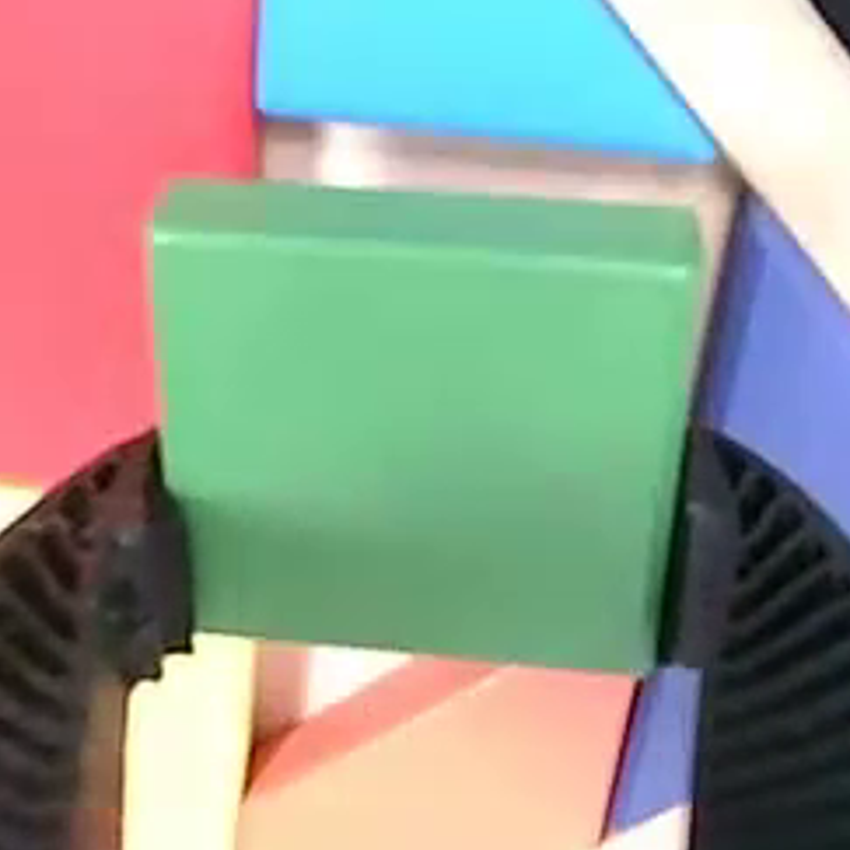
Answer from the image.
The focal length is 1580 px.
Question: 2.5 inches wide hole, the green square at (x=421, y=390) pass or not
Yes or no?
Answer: Yes

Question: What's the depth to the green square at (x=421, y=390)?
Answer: 113 millimetres

